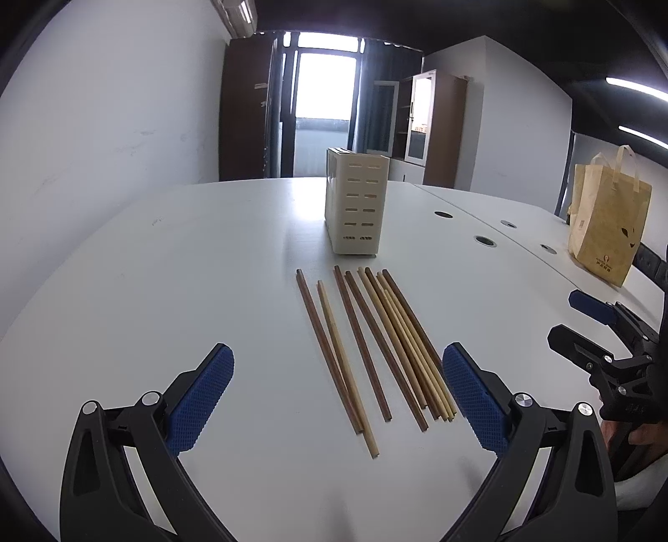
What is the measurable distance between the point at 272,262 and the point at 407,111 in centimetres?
289.5

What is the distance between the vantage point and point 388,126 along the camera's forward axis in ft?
9.334

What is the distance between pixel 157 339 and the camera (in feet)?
0.743

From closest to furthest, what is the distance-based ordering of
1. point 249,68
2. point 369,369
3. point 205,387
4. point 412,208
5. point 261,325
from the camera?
1. point 205,387
2. point 369,369
3. point 261,325
4. point 412,208
5. point 249,68

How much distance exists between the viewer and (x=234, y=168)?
84.24 inches

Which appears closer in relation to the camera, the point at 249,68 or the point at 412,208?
the point at 412,208

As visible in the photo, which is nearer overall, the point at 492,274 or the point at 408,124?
the point at 492,274

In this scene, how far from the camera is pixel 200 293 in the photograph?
0.305 m

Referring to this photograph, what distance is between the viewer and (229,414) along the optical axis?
173 mm

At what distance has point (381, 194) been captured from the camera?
38.0 centimetres

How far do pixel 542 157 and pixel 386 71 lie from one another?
2.229 meters

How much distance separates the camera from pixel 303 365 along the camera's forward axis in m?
0.230

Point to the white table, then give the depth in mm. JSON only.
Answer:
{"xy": [166, 271], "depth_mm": 342}

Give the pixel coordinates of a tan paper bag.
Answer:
[609,225]

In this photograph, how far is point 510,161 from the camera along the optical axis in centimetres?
205.5

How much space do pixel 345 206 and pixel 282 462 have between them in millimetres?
342

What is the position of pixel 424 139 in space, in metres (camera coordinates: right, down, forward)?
(0.864, -1.368, 2.219)

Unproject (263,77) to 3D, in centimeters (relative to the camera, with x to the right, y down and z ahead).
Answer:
(-68.0, -178.1, 172.7)

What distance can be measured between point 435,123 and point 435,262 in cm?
230.8

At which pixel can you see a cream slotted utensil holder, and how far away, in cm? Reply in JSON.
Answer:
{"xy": [355, 204], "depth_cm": 38.4}
